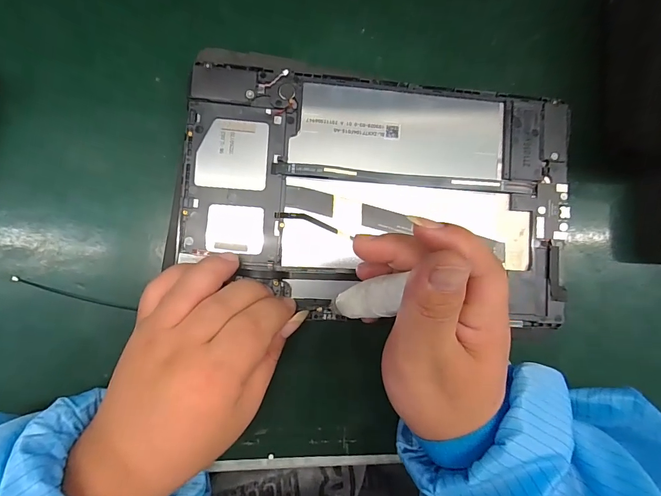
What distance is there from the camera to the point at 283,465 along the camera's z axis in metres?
0.242

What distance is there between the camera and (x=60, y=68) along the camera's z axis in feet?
0.771

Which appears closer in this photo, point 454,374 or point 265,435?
point 454,374

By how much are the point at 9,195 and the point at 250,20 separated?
19.1 centimetres

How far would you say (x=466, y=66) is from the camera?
273mm

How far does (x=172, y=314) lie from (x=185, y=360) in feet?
0.081

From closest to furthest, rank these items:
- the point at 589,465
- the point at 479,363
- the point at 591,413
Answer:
the point at 479,363 < the point at 589,465 < the point at 591,413

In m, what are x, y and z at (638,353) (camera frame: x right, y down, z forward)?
(0.223, 0.077, 0.272)

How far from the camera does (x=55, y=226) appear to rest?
23.6cm

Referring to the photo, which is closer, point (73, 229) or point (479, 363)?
point (479, 363)

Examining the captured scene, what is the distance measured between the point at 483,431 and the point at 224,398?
0.389 feet

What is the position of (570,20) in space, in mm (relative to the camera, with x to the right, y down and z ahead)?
(173, -164, 271)

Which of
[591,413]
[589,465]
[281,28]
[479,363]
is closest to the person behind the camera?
[479,363]

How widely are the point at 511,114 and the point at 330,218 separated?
0.136m

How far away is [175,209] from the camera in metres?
0.223

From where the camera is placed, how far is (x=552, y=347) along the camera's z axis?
0.262 meters

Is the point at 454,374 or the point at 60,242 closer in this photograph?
the point at 454,374

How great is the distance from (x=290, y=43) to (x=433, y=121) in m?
0.110

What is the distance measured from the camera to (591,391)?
0.743ft

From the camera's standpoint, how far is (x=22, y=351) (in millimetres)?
231

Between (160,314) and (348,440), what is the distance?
5.86 inches

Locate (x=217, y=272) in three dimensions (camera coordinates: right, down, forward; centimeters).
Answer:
(-5.9, 1.3, 19.6)

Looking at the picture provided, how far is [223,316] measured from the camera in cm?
18.3
